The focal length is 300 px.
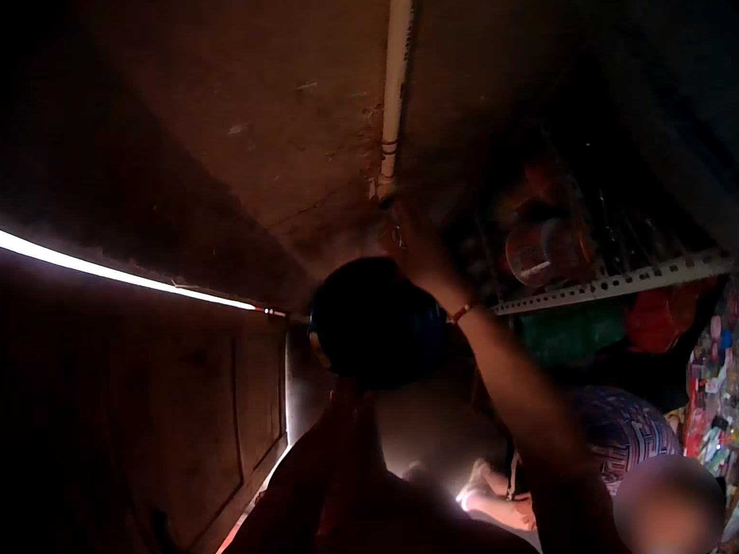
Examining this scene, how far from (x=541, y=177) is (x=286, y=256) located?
577 millimetres

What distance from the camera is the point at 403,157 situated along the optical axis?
0.430m

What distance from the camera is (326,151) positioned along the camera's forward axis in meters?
0.364

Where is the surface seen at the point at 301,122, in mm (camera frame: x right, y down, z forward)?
(-77, -172, 291)

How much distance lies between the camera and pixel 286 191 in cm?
43.5

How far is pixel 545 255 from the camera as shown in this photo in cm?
45.4

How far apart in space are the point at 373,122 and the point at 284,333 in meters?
1.101

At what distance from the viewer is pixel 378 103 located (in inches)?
11.64

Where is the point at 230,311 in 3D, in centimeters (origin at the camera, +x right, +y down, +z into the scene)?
(-36.5, 8.7, 71.4)

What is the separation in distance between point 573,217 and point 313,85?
0.370 meters

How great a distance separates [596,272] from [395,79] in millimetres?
344

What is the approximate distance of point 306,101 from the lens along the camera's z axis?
0.262 meters

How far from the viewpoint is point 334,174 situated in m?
0.433

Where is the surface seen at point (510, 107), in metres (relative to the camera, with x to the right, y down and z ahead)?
(0.209, -0.263, 0.358)

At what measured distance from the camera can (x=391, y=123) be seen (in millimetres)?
315

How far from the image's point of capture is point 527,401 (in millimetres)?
261
